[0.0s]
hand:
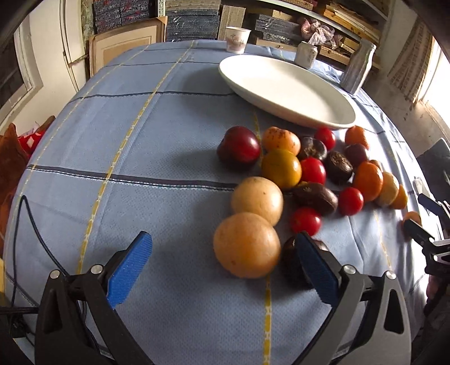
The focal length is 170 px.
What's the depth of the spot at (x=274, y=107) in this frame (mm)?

181

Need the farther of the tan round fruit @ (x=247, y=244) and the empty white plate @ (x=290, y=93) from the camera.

empty white plate

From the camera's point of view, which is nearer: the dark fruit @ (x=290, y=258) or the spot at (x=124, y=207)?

dark fruit @ (x=290, y=258)

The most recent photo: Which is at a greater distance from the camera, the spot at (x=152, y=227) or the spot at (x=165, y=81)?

spot at (x=165, y=81)

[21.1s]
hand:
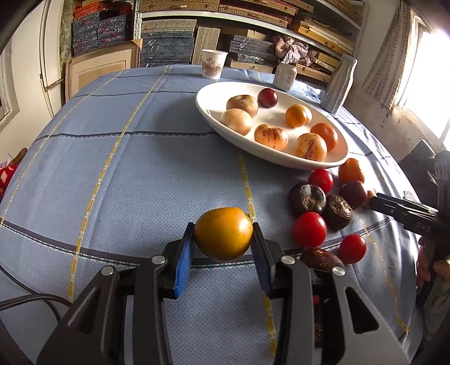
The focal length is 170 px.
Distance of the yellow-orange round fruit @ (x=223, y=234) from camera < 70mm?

No

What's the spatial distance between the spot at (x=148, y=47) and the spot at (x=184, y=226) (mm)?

1353

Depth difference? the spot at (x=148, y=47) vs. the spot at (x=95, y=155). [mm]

688

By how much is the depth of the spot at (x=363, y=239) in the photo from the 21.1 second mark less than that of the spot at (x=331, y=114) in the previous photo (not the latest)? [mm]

129

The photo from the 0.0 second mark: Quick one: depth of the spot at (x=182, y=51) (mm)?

384

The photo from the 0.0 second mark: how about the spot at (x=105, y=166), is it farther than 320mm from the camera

No

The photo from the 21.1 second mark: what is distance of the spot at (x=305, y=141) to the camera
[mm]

189

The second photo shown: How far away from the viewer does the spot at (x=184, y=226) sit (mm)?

139

